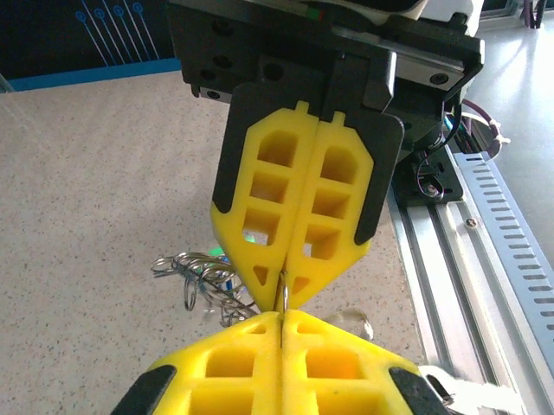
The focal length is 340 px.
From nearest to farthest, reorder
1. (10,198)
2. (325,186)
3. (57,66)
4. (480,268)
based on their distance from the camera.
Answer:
(325,186) → (480,268) → (10,198) → (57,66)

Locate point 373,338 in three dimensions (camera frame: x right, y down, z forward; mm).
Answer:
(83, 113, 288)

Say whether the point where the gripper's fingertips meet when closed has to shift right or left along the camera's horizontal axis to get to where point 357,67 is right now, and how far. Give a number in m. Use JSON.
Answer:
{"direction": "right", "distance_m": 0.022}

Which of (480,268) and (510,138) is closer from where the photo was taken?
(480,268)

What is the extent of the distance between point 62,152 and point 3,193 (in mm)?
96

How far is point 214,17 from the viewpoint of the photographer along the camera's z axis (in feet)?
0.313

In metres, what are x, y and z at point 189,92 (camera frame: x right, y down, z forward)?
(-0.148, -0.194, 0.566)

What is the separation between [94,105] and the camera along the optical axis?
0.584 metres

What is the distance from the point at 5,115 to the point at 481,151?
76.9 cm

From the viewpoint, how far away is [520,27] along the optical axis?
553 mm

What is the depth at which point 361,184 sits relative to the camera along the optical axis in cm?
9.9

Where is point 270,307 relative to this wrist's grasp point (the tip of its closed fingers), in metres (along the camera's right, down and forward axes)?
(-0.003, -0.004, 0.009)

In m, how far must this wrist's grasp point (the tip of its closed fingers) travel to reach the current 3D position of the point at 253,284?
0.016

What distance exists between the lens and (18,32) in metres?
0.632

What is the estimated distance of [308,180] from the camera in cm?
9.8

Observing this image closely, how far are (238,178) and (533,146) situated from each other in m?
0.439

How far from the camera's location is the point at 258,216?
0.101 m

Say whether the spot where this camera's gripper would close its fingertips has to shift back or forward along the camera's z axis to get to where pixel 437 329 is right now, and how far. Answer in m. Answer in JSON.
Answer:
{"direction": "forward", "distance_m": 0.192}

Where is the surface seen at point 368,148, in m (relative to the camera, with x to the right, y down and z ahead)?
(0.027, -0.017, 0.098)

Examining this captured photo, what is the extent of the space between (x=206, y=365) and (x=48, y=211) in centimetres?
46.8

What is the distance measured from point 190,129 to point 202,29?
42.2cm

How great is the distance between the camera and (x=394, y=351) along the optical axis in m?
0.280

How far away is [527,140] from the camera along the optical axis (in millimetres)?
402

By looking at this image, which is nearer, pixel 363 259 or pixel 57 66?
pixel 363 259

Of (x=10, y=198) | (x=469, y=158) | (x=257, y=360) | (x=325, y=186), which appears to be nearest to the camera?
(x=257, y=360)

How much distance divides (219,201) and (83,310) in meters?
0.323
